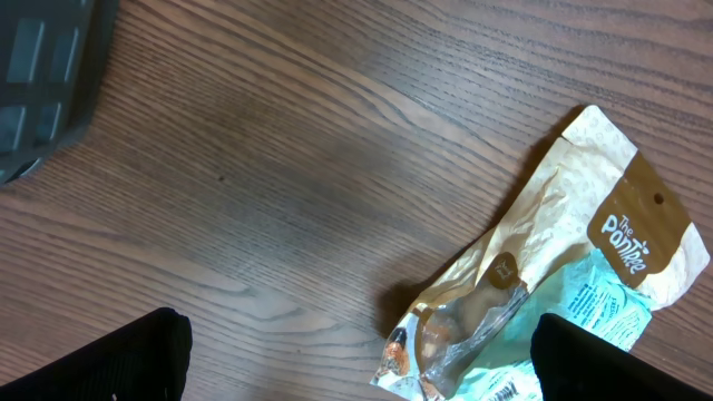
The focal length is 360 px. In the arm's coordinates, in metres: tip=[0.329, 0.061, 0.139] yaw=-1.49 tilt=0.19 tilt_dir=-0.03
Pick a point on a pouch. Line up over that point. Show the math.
Pouch: at (557, 277)
Going straight down, the gripper lands at: (351, 194)
Offset right in the image ≈ 0.117 m
Offset up in the image ≈ -0.036 m
Image right, in the arm's axes = (cos(yaw), sin(yaw)) = (cos(-1.49), sin(-1.49)) = (0.081, -0.997)
Image up, in the arm's axes = (-sin(yaw), cos(yaw)) = (0.997, 0.081)
Move = offset right × image right + offset up × image up = 0.117 × (0.081, -0.997) + (-0.036) × (0.997, 0.081) = (-0.026, -0.120) m
Target = tip + move = (0.329, 0.061) + (-0.026, -0.120) = (0.303, -0.059) m
Length of the move = √((-0.026)² + (-0.120)²) = 0.123 m
Lined up to begin with (within 0.02 m)? 0.123 ≥ 0.02, so no
